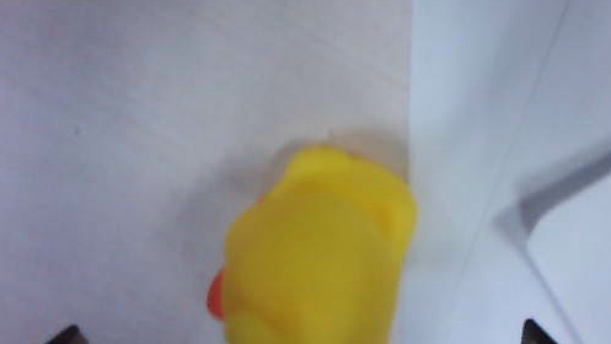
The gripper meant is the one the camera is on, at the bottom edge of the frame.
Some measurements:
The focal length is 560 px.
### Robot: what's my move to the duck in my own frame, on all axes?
right: 0.0 inches, then up: 0.2 inches, then forward: 0.2 inches

